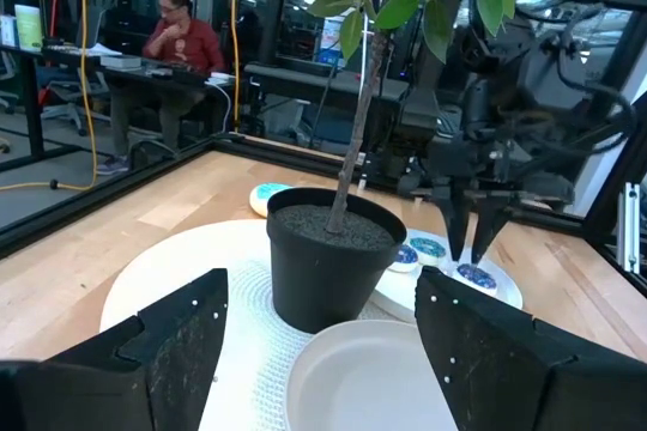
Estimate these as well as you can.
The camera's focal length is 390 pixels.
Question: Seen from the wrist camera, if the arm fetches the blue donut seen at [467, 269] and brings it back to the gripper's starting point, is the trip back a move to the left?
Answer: yes

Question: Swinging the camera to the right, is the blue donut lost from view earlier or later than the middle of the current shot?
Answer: later

